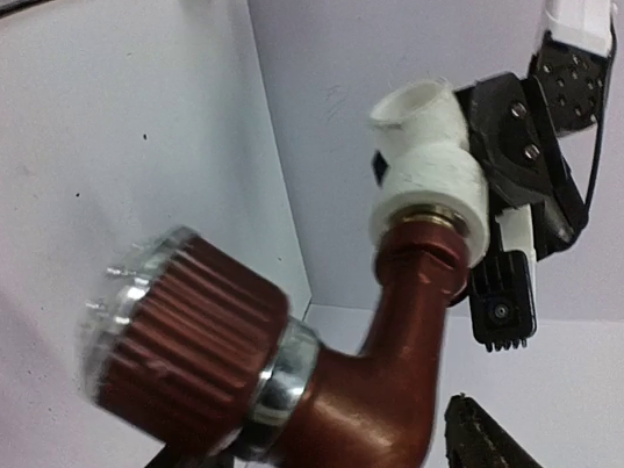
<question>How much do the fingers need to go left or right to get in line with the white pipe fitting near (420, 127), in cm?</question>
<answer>3 centimetres right</answer>
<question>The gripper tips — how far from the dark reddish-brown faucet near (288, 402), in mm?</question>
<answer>23 millimetres</answer>
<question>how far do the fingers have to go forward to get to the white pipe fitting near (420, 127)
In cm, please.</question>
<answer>8 centimetres</answer>
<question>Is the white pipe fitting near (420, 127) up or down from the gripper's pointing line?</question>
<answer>up</answer>
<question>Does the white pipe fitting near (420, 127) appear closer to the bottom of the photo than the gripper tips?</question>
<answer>no</answer>
